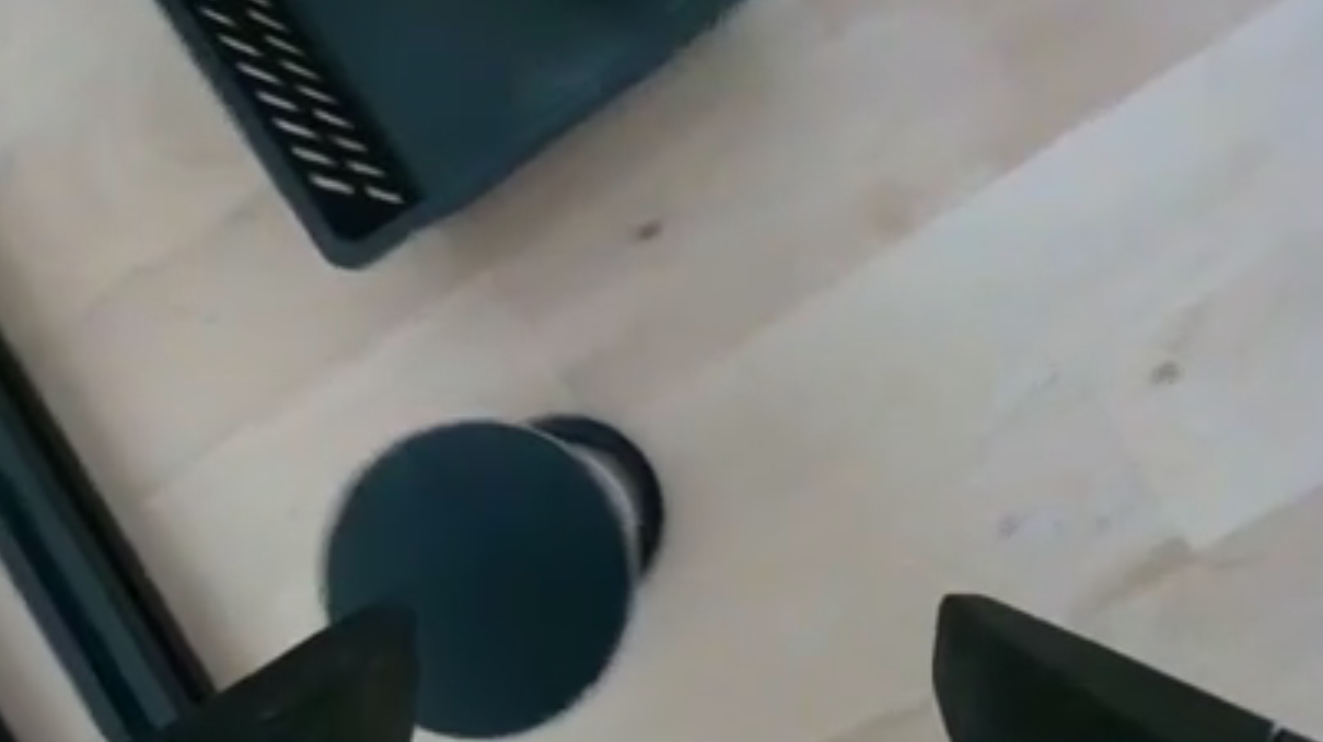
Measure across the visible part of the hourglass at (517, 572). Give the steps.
Physical span ~ 4.3 cm
Endpoints: (404, 438), (603, 674)
Span in pixels = sqrt((603 - 404)**2 + (674 - 438)**2) = 309 px
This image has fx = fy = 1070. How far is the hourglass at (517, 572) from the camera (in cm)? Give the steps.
Depth = focal length * physical span / span in pixels = 1070 * 4.3 / 309 = 14.9 cm
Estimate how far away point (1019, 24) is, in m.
0.229
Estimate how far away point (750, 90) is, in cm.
23.8
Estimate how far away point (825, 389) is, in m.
0.238
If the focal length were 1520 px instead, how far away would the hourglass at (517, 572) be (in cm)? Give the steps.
Depth = focal length * physical span / span in pixels = 1520 * 4.3 / 309 = 21.2 cm
